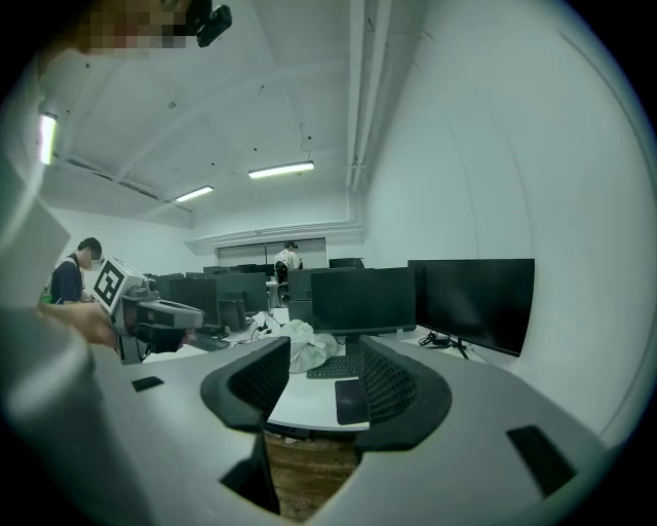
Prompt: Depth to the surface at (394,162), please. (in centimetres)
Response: 158.3 cm

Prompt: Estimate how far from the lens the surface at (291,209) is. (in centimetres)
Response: 336.8 cm

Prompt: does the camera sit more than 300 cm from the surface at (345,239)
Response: yes

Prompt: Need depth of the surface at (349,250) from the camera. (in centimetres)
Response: 366.1 cm

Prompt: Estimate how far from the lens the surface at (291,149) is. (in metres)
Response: 2.456 m

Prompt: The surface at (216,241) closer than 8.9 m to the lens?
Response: yes

